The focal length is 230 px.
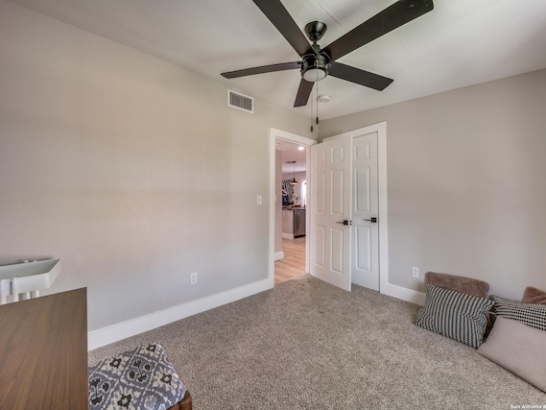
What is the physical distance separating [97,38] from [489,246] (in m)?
3.83

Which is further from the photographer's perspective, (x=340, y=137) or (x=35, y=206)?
(x=340, y=137)

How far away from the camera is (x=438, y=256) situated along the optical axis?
237 centimetres

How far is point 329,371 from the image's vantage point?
5.15 ft

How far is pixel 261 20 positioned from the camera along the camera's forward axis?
1561 mm

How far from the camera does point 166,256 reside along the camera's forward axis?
2.21 meters

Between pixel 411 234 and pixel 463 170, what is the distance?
0.85 metres

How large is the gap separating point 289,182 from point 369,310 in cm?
706

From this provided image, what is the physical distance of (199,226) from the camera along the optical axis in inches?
94.5

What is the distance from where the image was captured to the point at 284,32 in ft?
4.15

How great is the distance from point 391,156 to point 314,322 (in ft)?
6.83

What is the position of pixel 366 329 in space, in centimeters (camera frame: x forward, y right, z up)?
(203, 86, -114)

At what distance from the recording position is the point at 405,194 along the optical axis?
2605mm

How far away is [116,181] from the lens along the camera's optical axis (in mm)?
1956

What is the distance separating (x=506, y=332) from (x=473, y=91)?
2.16 metres

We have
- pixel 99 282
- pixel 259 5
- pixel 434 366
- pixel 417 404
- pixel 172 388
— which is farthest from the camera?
pixel 99 282

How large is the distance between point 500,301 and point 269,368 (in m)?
2.03

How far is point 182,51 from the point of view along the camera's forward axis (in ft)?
6.52

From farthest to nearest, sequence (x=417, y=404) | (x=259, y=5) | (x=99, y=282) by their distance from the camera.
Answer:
(x=99, y=282) → (x=417, y=404) → (x=259, y=5)

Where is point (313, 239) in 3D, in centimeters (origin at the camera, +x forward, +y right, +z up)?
(347, 64, -53)

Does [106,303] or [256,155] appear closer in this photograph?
[106,303]

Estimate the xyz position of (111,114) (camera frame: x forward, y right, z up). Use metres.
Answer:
(1.93, -1.29, 0.73)
